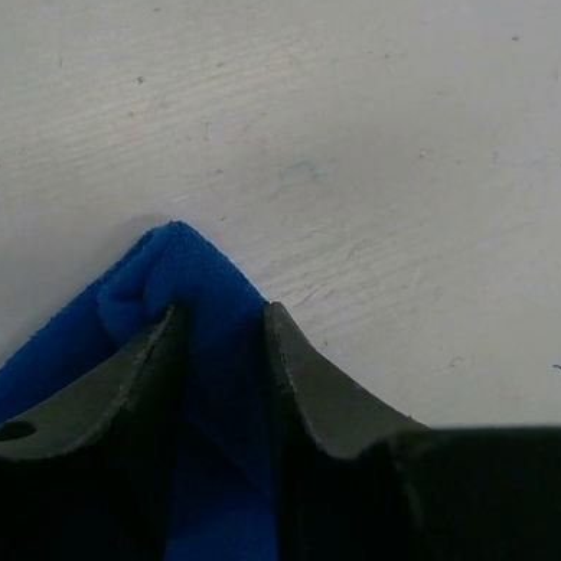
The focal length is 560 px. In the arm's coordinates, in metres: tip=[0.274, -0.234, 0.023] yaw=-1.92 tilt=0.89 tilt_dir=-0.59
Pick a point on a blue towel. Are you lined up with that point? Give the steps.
Blue towel: pixel (222, 499)
Spot straight below the gripper: (223, 311)
Offset right in the image ~ 0.001 m
Offset up in the image ~ -0.052 m
Image right, in the arm's axes = (cos(yaw), sin(yaw)) = (cos(-1.92), sin(-1.92)) = (-0.342, -0.940)
Image up, in the arm's axes = (-sin(yaw), cos(yaw)) = (0.940, -0.342)
Move = offset right * image right + offset up * image up = 0.001 * (-0.342, -0.940) + (-0.052) * (0.940, -0.342) = (-0.049, 0.017) m
New position = tip + move = (0.274, -0.234) + (-0.049, 0.017) = (0.225, -0.217) m
Distance to move = sqrt((-0.049)**2 + 0.017**2) = 0.052 m
Lined up (within 0.02 m)? 0.052 >= 0.02, so no
